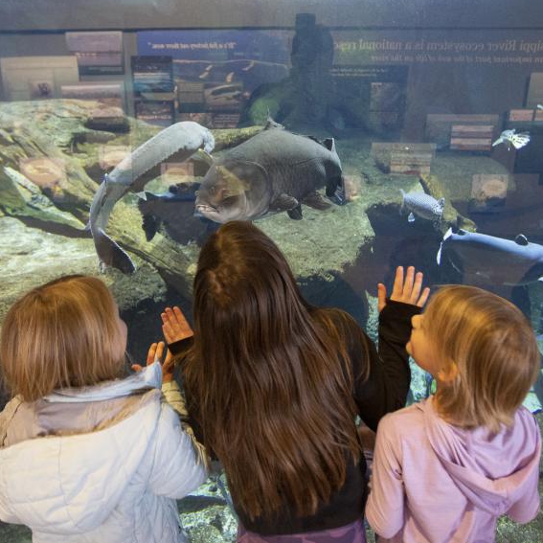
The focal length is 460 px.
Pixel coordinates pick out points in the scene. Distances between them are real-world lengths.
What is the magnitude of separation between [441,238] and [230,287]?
6.75 feet

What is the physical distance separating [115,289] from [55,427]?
1.56 meters

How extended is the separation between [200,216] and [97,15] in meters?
1.18

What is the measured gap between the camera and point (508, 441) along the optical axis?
1.27 metres

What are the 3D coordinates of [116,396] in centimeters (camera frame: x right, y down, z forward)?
(-45, 37, 132)

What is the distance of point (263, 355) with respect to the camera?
4.18ft

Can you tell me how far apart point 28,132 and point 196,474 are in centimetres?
225

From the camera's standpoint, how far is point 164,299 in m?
2.88

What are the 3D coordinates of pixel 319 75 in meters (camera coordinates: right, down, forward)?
(0.26, -1.08, 2.54)

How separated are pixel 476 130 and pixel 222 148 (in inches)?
57.8

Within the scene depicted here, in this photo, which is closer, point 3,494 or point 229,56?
point 3,494

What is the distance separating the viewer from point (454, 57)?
255 cm

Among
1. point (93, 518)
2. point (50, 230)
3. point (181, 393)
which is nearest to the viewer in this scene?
point (93, 518)

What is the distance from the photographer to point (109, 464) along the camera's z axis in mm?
1244

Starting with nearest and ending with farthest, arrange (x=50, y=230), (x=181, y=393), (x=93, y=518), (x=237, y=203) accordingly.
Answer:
(x=93, y=518)
(x=181, y=393)
(x=237, y=203)
(x=50, y=230)

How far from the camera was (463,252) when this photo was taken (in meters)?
2.91

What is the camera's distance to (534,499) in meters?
1.38

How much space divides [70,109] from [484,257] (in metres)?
2.64

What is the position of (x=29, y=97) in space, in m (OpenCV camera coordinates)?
(-1.36, -0.98, 2.58)

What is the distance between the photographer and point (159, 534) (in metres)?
1.54

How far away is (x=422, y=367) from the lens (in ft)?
4.57

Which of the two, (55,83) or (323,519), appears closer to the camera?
(323,519)

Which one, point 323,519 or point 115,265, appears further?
point 115,265
